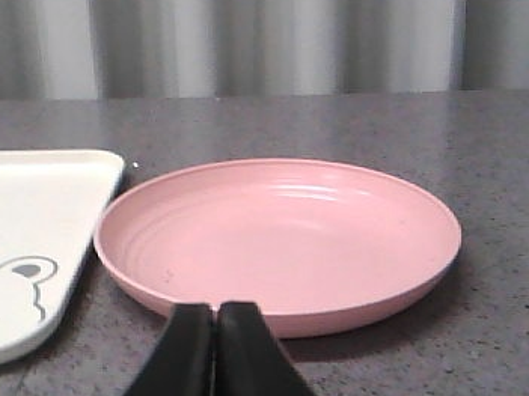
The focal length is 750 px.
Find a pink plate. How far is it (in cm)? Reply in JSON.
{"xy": [326, 243], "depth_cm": 43.0}
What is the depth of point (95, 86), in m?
0.782
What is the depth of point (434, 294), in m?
0.384
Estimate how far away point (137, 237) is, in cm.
43.1
